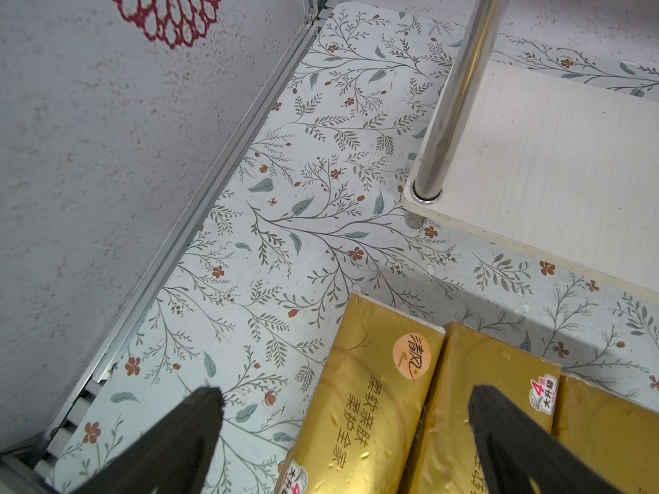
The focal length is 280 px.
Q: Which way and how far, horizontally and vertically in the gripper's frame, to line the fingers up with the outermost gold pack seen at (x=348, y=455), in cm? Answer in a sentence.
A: The in-plane displacement from the gripper axis to the outermost gold pack seen at (x=348, y=455) amounts to 0.3 centimeters to the left and 11.8 centimeters down.
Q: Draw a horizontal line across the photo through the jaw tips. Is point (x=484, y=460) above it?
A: No.
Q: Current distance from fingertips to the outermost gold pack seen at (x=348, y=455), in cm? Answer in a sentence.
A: The fingertips are 12.6 centimeters from the outermost gold pack seen at (x=348, y=455).
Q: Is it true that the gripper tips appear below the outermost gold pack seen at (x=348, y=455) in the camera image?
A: No.
